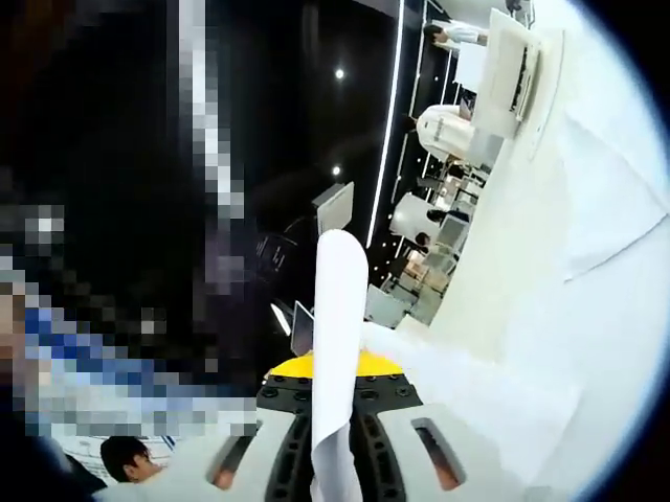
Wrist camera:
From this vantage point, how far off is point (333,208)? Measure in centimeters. Along the camera's viewing axis, point (333,208) is 338.0cm out.
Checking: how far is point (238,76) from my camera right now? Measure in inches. The depth of point (238,76) is 57.0in.
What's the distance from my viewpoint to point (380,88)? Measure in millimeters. From where the picture was taken, point (380,88) is about 2953mm away.
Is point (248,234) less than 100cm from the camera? yep
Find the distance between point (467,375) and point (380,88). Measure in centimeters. The real-world distance between point (467,375) and point (380,88) is approximately 413.5cm.
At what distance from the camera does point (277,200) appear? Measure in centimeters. Relative to the camera, point (277,200) sits at a depth of 284.2cm.
